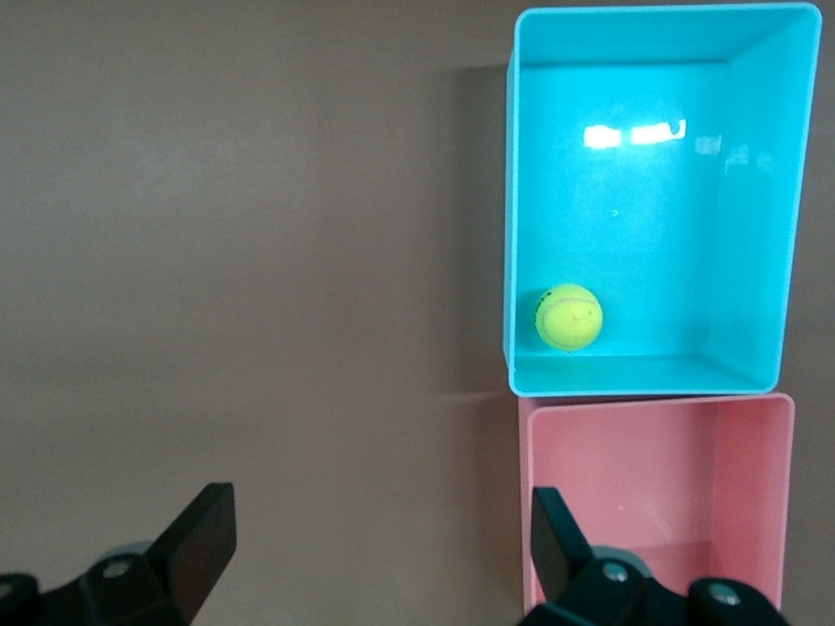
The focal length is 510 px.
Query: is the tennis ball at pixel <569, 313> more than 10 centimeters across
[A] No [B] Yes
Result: A
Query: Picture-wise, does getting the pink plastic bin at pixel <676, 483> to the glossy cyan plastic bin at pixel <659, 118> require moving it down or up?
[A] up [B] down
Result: A
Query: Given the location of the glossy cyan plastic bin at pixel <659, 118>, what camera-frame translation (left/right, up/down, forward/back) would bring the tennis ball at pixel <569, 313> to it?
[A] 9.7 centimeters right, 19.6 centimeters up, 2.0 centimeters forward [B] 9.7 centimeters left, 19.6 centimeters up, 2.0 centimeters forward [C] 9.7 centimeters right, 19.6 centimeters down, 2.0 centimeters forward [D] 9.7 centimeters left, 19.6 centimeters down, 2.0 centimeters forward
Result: A
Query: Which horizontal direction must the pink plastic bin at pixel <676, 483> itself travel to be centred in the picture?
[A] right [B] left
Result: B
